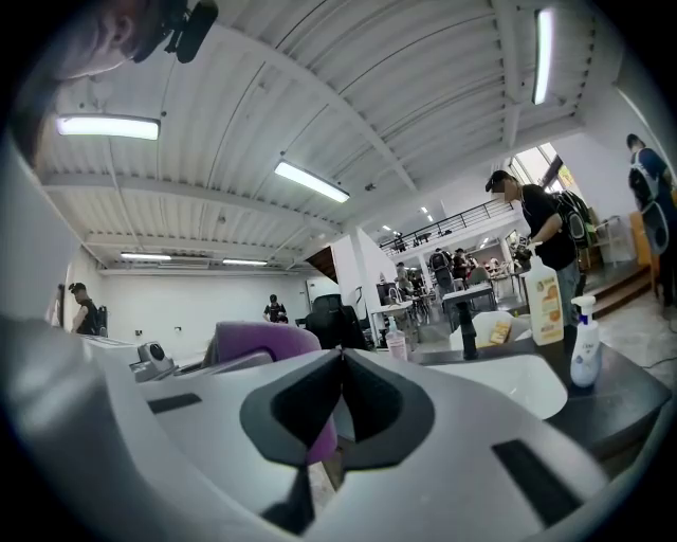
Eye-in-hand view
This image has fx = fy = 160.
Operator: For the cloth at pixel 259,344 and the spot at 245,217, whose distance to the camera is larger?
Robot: The spot at 245,217 is further away.
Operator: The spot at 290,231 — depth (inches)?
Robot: Maybe 143.5 inches.
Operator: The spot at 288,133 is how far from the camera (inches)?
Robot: I'd say 56.1 inches.
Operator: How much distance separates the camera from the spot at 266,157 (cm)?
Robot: Depth: 164.6 centimetres.
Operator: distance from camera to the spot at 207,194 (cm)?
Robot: Maybe 176.5 centimetres.
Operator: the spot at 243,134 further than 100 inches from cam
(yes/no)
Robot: No
